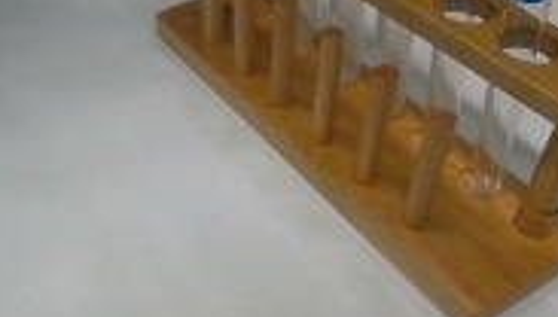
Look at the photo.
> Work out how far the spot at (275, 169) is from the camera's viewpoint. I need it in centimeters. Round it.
32 cm.
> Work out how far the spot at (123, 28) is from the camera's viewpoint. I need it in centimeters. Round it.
39 cm.
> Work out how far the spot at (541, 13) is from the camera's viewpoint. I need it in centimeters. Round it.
24 cm.
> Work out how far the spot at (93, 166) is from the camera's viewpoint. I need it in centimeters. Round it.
31 cm.
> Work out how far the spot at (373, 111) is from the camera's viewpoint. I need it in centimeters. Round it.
26 cm.
